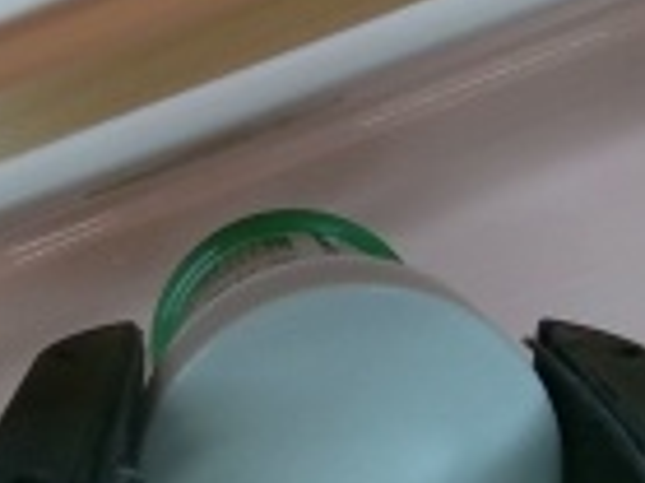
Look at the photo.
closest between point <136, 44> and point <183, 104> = Point <183, 104>
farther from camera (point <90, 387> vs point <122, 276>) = Point <122, 276>
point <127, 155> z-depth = 6.6 cm
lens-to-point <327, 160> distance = 19.1 cm
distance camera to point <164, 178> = 18.8 cm
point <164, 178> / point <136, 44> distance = 2.5 cm
